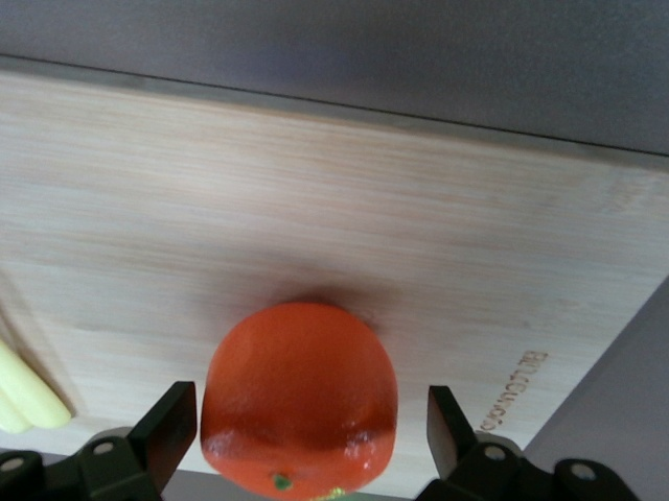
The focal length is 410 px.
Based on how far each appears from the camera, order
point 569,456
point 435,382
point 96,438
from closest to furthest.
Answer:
point 96,438 < point 435,382 < point 569,456

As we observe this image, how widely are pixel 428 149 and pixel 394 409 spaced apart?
8.8 centimetres

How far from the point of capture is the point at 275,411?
124 mm

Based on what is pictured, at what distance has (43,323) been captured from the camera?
0.179 metres

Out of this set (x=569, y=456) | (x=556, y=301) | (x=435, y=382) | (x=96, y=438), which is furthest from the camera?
(x=569, y=456)

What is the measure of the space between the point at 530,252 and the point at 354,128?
75mm

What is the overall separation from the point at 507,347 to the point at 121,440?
0.145 meters

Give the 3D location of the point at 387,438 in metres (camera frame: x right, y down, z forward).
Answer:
(0.017, 0.062, 0.135)

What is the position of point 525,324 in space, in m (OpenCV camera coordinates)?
(0.075, 0.028, 0.162)

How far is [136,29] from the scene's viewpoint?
0.116m

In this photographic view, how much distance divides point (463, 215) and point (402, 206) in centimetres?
2.0

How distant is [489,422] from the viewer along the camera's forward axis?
20.5cm

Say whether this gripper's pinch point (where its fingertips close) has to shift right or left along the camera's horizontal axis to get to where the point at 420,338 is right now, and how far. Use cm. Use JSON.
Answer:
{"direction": "right", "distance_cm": 4.5}

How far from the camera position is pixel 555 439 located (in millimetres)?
233

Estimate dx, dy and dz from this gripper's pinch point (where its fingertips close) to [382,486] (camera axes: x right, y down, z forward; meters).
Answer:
(0.038, 0.085, 0.090)

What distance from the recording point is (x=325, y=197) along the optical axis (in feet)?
0.435

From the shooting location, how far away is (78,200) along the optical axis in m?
0.139

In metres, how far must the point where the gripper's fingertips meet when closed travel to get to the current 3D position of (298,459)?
0.041

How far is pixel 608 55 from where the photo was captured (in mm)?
114

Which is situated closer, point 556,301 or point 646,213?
point 646,213

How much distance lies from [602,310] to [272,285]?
12.8cm

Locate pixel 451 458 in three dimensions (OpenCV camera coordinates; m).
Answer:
(0.034, 0.061, 0.120)

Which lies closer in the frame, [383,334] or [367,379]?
[367,379]

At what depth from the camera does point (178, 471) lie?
0.929 ft

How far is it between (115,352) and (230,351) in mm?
83

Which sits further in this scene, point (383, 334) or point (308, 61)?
point (383, 334)

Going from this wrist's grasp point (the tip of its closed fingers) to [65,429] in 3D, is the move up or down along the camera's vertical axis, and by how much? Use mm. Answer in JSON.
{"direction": "down", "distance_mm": 41}
